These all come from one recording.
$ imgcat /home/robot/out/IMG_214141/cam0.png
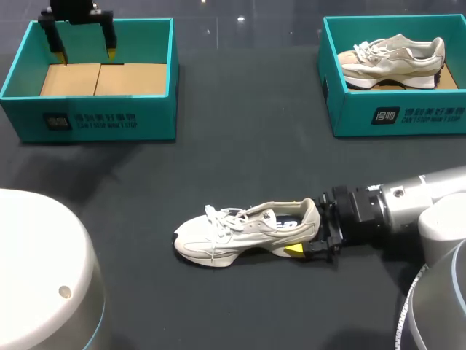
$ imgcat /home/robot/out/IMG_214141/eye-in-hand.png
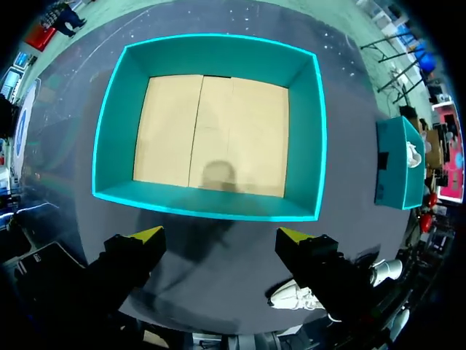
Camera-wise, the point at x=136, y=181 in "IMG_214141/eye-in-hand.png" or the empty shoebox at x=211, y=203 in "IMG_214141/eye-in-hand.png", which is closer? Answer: The empty shoebox at x=211, y=203 in "IMG_214141/eye-in-hand.png" is closest.
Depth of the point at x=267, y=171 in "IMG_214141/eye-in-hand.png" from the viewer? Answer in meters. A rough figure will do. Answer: Maybe 0.33 meters.
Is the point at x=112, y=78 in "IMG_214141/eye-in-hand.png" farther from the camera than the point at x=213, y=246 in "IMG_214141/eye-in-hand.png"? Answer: no
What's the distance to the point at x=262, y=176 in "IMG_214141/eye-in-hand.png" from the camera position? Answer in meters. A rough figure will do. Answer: About 0.33 meters from the camera.
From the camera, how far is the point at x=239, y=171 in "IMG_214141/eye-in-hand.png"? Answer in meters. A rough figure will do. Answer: Looks like 0.33 meters.
